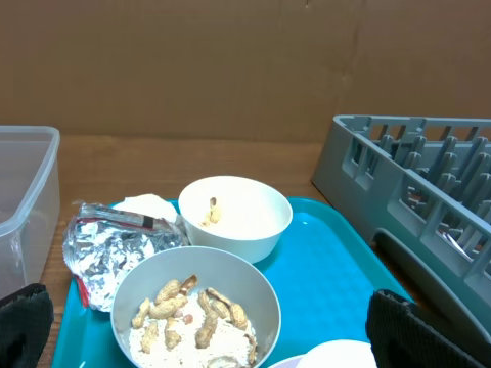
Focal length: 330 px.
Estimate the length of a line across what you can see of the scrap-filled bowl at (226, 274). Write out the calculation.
Real span ≈ 12.0 cm
Opposite edges: (113, 306), (279, 306)
Span in the image = 279 - 113 = 166 px
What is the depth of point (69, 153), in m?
0.53
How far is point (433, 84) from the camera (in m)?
0.62
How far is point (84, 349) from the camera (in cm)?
24.8
